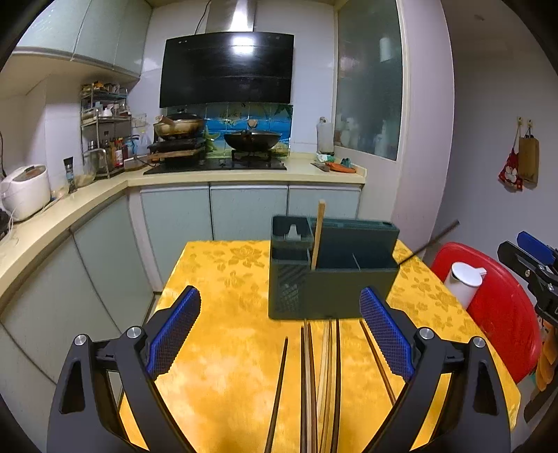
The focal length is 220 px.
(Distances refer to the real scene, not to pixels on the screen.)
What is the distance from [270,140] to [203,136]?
0.55 m

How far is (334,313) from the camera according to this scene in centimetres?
34.1

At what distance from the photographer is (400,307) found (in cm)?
36.9

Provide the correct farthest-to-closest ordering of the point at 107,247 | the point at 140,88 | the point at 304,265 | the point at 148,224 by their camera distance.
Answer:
the point at 140,88 > the point at 148,224 > the point at 107,247 > the point at 304,265

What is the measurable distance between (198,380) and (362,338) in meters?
0.27

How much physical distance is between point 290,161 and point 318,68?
75.4cm

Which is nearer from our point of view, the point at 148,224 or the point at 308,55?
the point at 148,224

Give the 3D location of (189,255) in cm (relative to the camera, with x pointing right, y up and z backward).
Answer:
(-22.5, -6.2, -50.8)

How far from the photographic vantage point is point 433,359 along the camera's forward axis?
0.05 meters

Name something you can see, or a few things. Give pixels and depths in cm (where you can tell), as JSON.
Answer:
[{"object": "kitchen counter", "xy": [244, 174], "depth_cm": 92.7}, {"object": "dark green utensil holder", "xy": [331, 275], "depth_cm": 30.1}, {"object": "yellow table", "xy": [223, 365], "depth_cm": 25.9}, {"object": "white lidded jug", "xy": [463, 282]}, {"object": "rice cooker", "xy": [24, 192]}, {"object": "red plastic chair", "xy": [498, 314]}]

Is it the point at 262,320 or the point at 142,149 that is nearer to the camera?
the point at 262,320

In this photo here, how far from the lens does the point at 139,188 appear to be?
2.868ft

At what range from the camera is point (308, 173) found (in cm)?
99.1

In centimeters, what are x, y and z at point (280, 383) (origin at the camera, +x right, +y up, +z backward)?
(0.2, -20.8, -24.0)

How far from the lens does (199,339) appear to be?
11.67 inches

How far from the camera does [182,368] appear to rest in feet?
0.80

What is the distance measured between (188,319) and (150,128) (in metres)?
1.59

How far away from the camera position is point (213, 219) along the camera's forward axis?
39.50 inches
